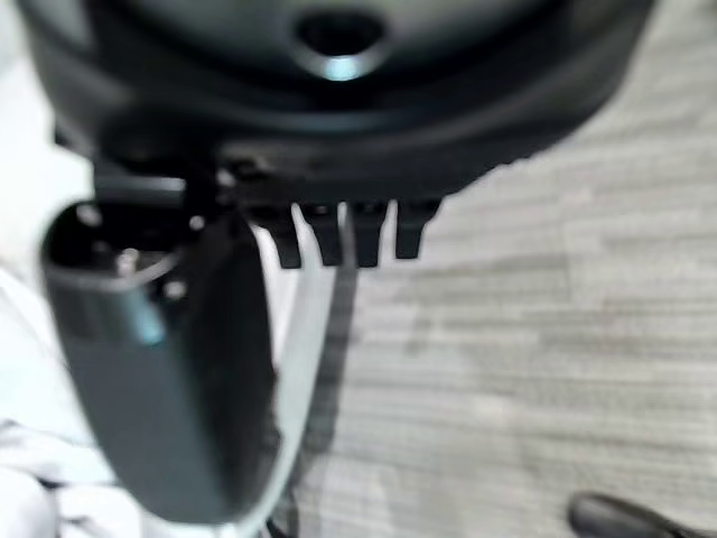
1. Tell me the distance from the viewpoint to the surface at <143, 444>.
8.0 cm
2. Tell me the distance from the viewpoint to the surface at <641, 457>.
47.0 cm
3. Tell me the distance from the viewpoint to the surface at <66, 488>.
25.2 cm
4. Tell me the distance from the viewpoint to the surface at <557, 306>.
58.5 cm
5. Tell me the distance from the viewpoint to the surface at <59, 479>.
25.0 cm
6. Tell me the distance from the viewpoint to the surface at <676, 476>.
44.6 cm
